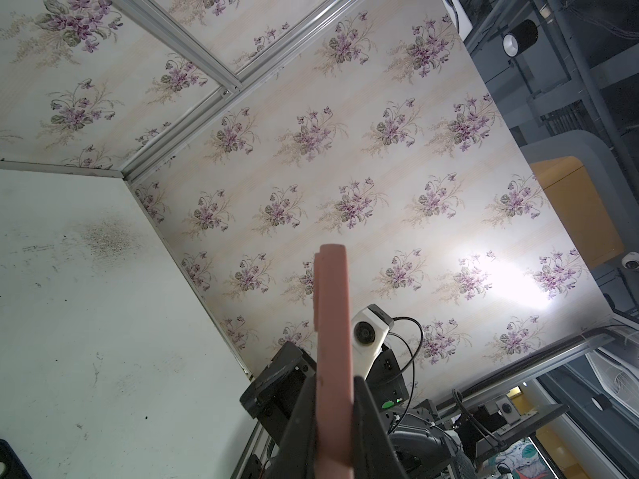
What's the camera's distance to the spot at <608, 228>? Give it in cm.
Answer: 180 centimeters
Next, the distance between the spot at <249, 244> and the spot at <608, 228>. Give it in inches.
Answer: 98 inches
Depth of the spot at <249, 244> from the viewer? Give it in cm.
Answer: 82 centimeters
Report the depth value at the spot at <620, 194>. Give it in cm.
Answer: 170 centimeters
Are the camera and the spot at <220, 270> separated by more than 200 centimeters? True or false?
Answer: False
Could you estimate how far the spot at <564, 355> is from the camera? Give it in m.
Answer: 0.68 meters
